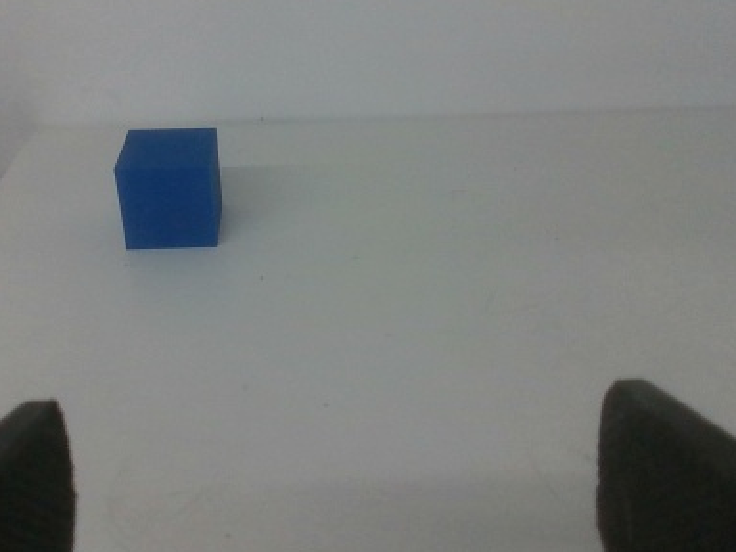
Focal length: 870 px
open gripper how much for the blue cube?
=> 2.2 inches.
Give me the depth of the blue cube.
=> 18.6 inches.
